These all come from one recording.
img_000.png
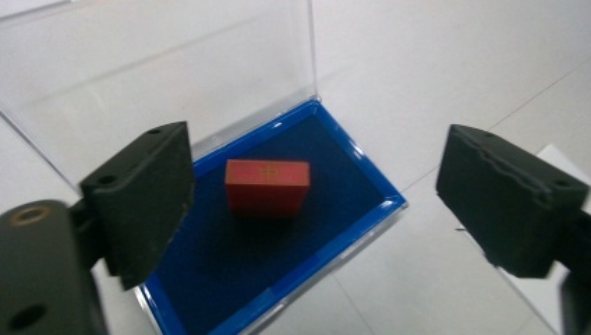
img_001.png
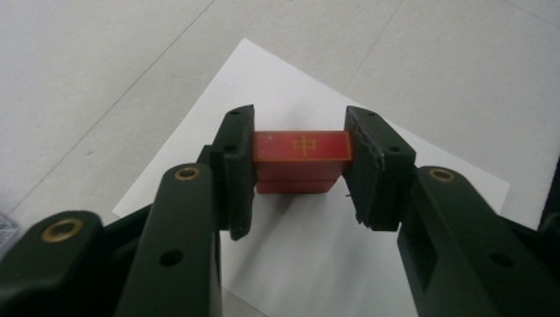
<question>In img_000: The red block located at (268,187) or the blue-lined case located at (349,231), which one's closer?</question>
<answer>red block</answer>
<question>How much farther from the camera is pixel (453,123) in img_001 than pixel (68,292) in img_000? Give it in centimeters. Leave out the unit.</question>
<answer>9.9</answer>
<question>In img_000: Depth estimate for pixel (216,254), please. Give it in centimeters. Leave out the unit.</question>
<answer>14.4</answer>
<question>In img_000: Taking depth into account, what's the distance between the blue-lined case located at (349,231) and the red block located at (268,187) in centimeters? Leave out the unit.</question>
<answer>5.7</answer>
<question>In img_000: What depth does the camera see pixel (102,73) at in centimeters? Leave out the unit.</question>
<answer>20.0</answer>
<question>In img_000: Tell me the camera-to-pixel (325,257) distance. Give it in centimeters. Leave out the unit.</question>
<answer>14.8</answer>
